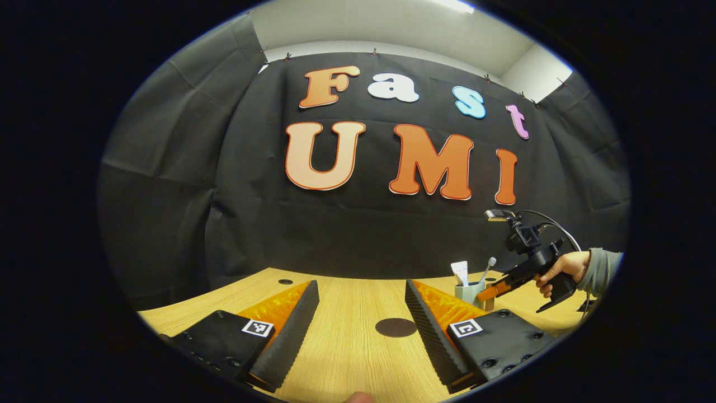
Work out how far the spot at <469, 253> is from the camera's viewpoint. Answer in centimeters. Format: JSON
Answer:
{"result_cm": 68.3}
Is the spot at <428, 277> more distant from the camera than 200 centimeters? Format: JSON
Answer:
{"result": false}
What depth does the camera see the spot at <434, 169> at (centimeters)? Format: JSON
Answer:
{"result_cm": 64.5}
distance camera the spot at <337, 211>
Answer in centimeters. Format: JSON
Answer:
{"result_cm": 65.5}
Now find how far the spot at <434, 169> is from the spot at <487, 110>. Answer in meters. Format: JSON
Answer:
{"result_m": 0.573}
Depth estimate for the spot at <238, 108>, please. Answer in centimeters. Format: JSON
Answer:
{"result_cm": 52.5}
